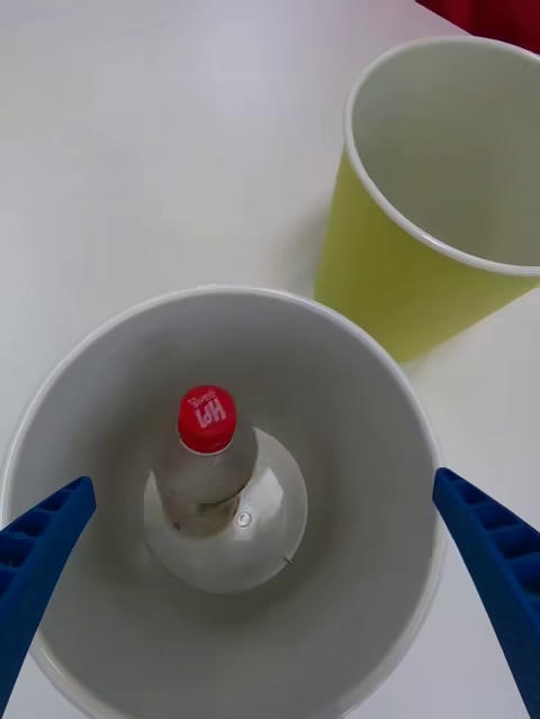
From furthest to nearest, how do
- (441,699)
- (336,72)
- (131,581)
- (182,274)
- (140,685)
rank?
(336,72), (182,274), (441,699), (131,581), (140,685)

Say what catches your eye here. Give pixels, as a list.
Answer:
- plastic bottle (208, 460)

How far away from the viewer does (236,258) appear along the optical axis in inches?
19.58

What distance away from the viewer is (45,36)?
0.595 m

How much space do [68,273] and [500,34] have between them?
66.5 centimetres

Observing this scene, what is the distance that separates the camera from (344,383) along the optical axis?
27.9 centimetres

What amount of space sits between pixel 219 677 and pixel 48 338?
0.355 metres

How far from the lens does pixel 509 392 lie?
47.9 cm

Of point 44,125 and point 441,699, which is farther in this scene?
point 44,125

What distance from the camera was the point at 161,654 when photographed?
0.231 meters

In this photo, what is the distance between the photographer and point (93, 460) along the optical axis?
28.6 cm

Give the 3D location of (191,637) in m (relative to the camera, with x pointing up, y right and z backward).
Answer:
(-0.168, -0.047, -0.266)

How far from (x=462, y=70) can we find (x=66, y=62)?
51.4 cm

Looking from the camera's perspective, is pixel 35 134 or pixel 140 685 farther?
pixel 35 134

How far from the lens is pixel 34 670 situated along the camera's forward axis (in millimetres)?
355

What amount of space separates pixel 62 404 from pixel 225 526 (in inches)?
8.65

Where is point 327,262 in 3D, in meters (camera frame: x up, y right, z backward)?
(0.090, 0.054, -0.402)

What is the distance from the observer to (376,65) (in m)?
0.308
